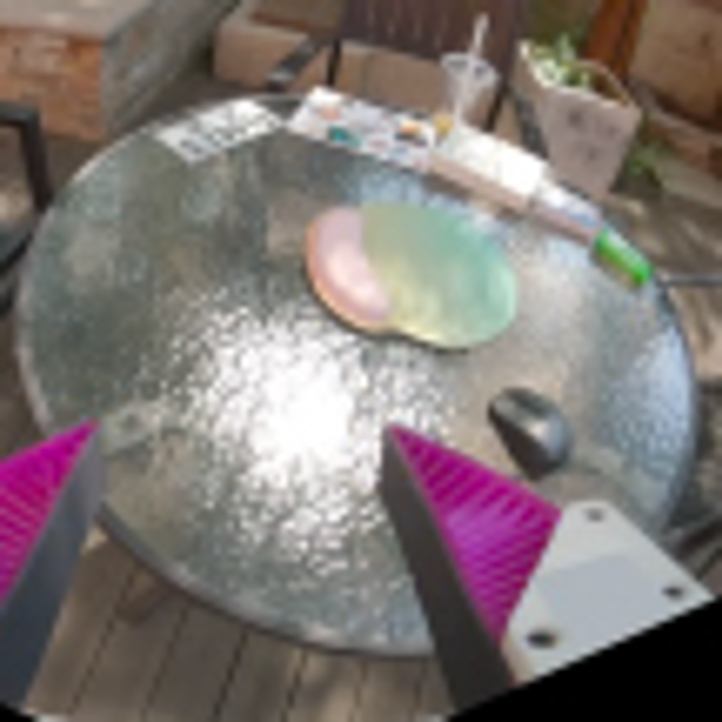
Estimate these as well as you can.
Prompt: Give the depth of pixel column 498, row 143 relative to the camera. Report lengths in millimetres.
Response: It's roughly 824 mm from the lens.

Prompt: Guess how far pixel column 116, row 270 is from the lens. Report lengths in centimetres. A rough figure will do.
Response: 54 cm.

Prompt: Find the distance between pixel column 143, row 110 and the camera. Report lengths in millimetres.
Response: 2005 mm or so.

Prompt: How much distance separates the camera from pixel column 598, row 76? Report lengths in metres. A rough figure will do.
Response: The depth is 2.06 m.

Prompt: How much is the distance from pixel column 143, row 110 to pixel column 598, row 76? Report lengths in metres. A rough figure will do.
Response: Just about 1.87 m.

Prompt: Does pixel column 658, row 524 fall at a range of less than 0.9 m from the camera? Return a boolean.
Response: True

